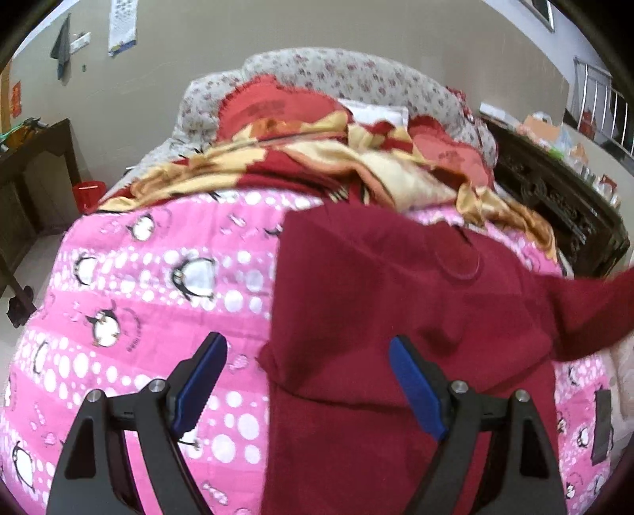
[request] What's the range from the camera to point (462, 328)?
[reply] 20.5cm
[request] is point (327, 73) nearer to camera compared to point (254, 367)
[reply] no
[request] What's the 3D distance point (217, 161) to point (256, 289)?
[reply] 21.7cm
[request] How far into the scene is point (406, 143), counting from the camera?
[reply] 43.6cm
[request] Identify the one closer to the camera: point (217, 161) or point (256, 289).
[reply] point (256, 289)
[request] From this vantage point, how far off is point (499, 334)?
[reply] 19.6cm
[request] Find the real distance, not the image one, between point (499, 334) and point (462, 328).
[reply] 5.4cm
